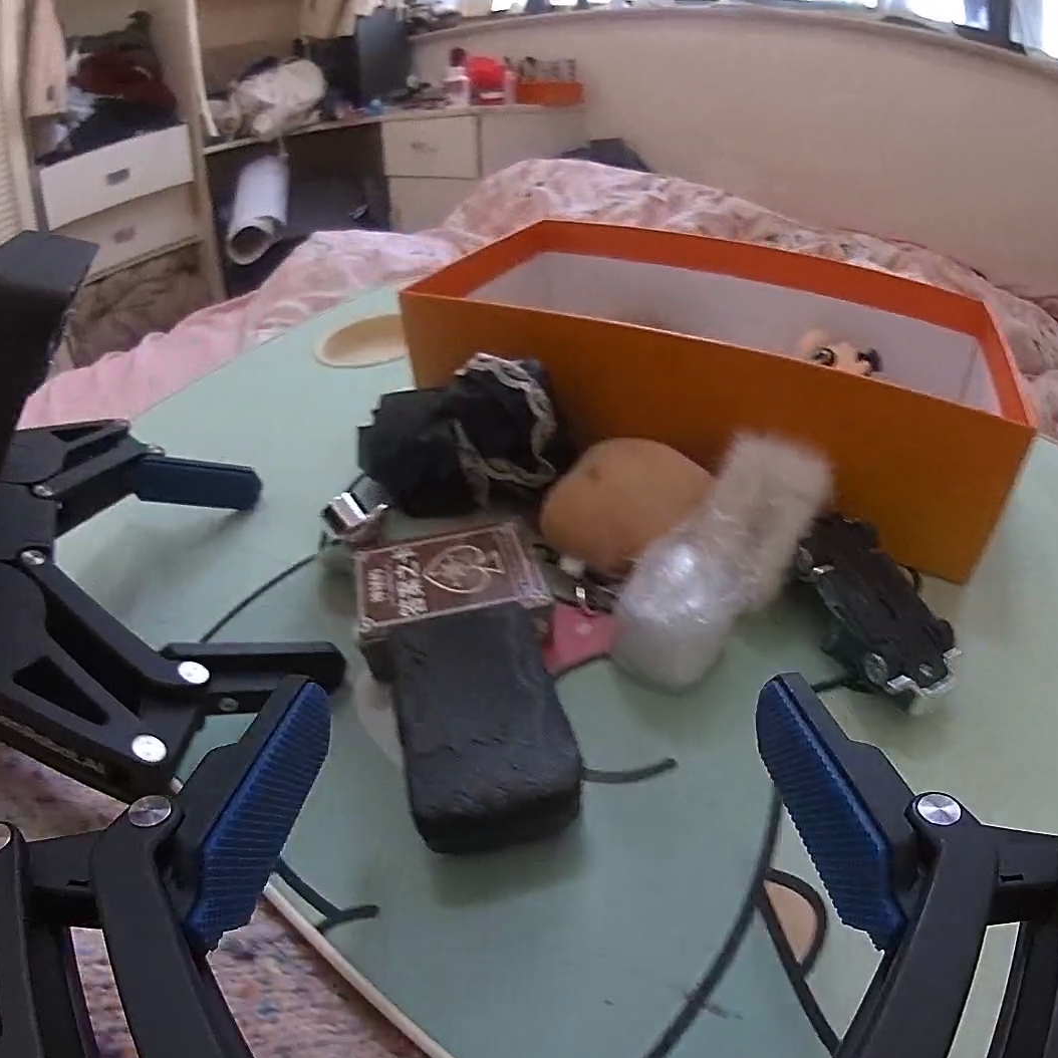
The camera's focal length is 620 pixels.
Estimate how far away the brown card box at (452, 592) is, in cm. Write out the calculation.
Actual size ≈ 5.4 cm
Endpoints: (358, 617), (539, 570)
Size in pixels = √((539 - 358)² + (617 - 570)²) = 187 px
Depth = focal length · actual size / size in pixels = 620 · 5.4 / 187 = 17.9 cm
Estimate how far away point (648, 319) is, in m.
0.321
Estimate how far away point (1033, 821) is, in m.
0.116
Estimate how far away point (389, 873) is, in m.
0.127
